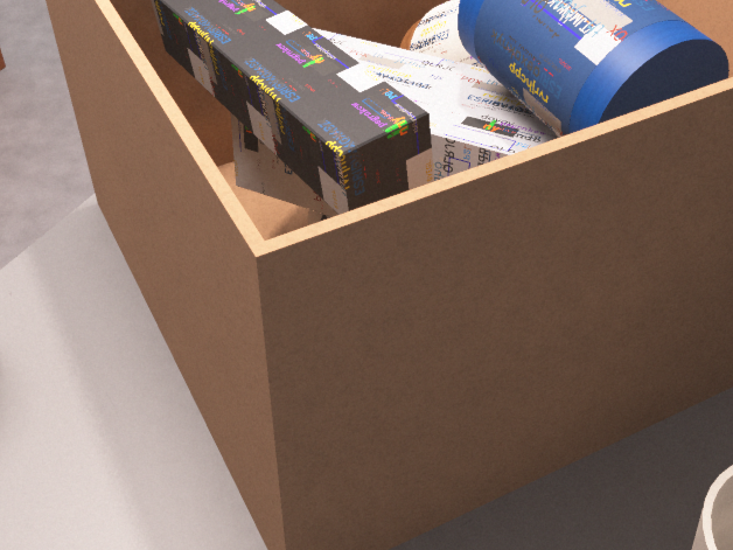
closest to cam between the surface at [295, 6] and the surface at [441, 404]?
[1] the surface at [441, 404]
[2] the surface at [295, 6]
Answer: 1
For this image, determine the depth of the box located at [301, 97].
[1] 186 millimeters
[2] 400 millimeters
[3] 87 millimeters
[4] 857 millimeters
Answer: 2
Let me know the depth of the surface at [452, 89].
[1] 886 millimeters
[2] 481 millimeters
Answer: 2
What's the depth to the surface at [349, 50]?
[1] 515 millimeters
[2] 250 millimeters
[3] 1060 millimeters
Answer: 1
